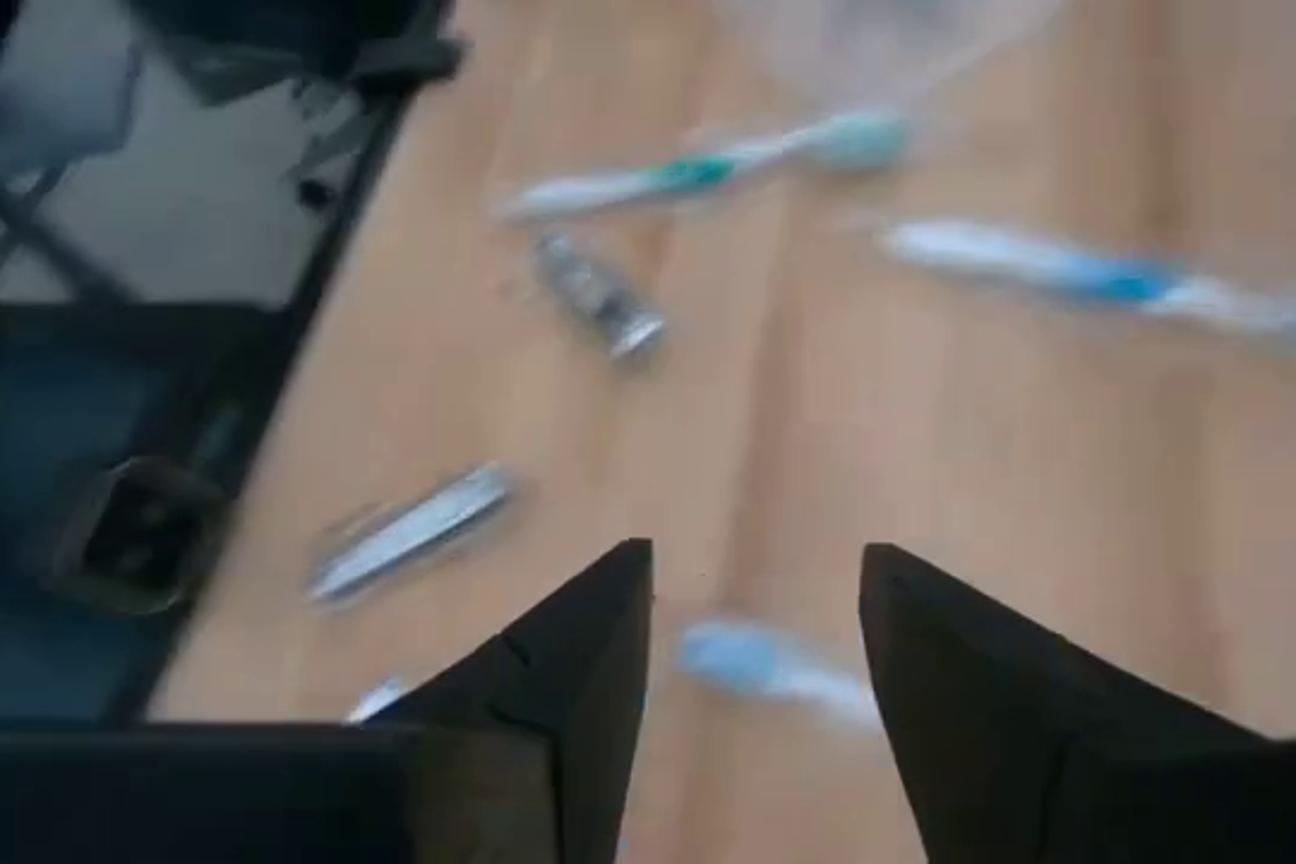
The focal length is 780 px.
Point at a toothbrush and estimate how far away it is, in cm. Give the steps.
Location: (766, 668)
Edge pixels: (776, 698), (793, 641)
Span in pixels = sqrt((793 - 776)^2 + (698 - 641)^2) = 59 px
Physical span: about 1.8 cm
Depth = focal length * physical span / span in pixels = 780 * 1.8 / 59 = 23.8 cm
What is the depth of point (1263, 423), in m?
0.227
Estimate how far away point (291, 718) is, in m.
0.260
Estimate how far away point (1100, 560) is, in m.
0.222
